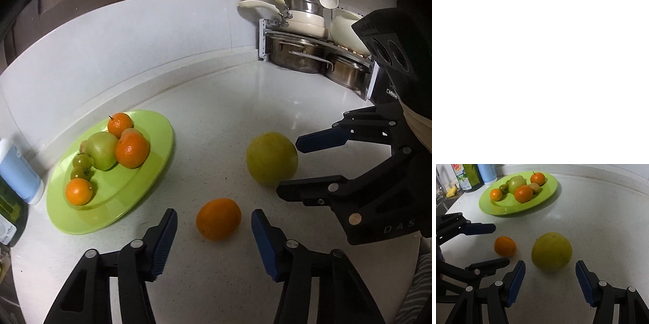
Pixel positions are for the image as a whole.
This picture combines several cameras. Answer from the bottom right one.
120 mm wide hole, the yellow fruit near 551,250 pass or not Yes
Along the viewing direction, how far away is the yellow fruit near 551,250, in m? That's 0.117 m.
